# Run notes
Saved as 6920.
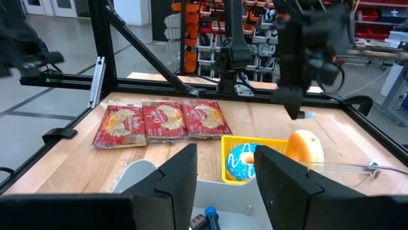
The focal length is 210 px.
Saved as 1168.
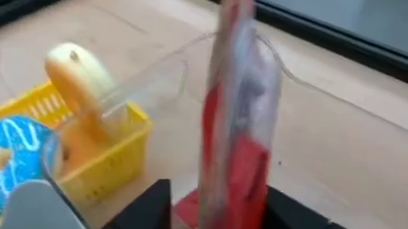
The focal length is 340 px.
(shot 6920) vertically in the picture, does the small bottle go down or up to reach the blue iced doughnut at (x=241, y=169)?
up
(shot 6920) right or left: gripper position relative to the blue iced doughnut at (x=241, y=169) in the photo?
left
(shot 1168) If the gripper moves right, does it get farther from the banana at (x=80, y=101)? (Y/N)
Y
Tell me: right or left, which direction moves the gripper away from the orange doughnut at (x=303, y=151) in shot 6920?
left
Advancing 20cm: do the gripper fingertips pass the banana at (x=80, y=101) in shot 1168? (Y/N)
Y
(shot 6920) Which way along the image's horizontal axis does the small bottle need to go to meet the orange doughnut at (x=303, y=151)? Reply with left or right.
right
